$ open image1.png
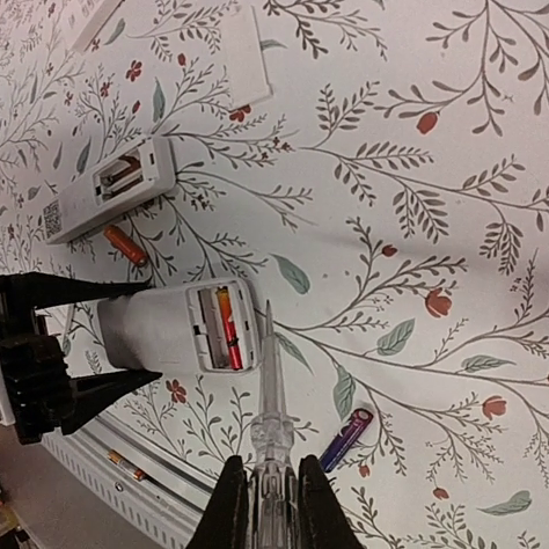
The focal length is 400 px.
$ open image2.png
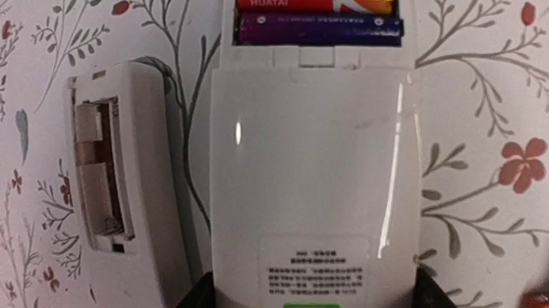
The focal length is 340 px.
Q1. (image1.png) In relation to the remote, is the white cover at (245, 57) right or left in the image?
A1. Right

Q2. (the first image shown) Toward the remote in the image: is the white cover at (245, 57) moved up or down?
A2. Down

